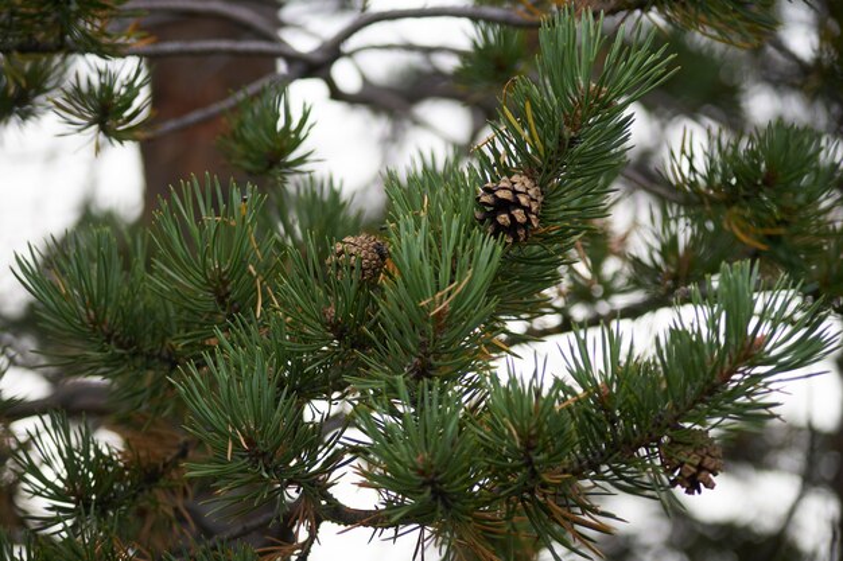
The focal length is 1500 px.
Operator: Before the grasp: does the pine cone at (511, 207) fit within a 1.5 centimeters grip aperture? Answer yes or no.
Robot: No
